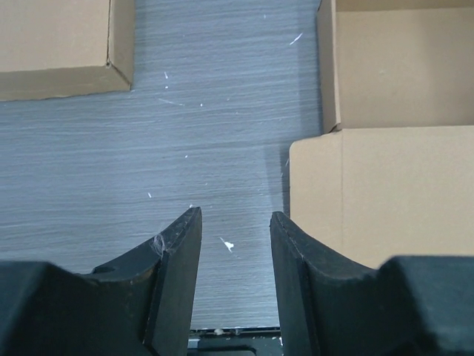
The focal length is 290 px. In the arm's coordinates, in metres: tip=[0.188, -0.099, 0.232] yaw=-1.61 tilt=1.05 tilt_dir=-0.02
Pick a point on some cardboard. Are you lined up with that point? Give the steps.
Cardboard: pixel (64, 48)
Spot straight below the gripper: (241, 222)
Error right in the picture ≈ -0.210 m
Error up in the picture ≈ 0.201 m
Picture right, in the arm's axes = (cos(yaw), sin(yaw)) = (cos(-1.61), sin(-1.61)) = (-0.039, -0.999)
Picture up, in the arm's axes = (-sin(yaw), cos(yaw)) = (0.999, -0.039)
Move = error right × picture right + error up × picture up = -0.210 × (-0.039, -0.999) + 0.201 × (0.999, -0.039) = (0.209, 0.202) m
Target = tip + move = (0.188, -0.099) + (0.209, 0.202) = (0.397, 0.103) m
Distance to move = √(0.209² + 0.202²) = 0.291 m
Lined up (within 0.02 m)? 0.291 ≥ 0.02, so no
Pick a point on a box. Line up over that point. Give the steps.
Box: pixel (381, 185)
Spot straight below the gripper: (241, 222)
Error right in the picture ≈ 0.144 m
Error up in the picture ≈ 0.036 m
Picture right, in the arm's axes = (cos(yaw), sin(yaw)) = (cos(-1.61), sin(-1.61)) = (-0.039, -0.999)
Picture up, in the arm's axes = (-sin(yaw), cos(yaw)) = (0.999, -0.039)
Move = error right × picture right + error up × picture up = 0.144 × (-0.039, -0.999) + 0.036 × (0.999, -0.039) = (0.030, -0.145) m
Target = tip + move = (0.188, -0.099) + (0.030, -0.145) = (0.218, -0.244) m
Distance to move = √(0.030² + (-0.145)²) = 0.148 m
Already lined up (within 0.02 m)? 0.148 ≥ 0.02, so no
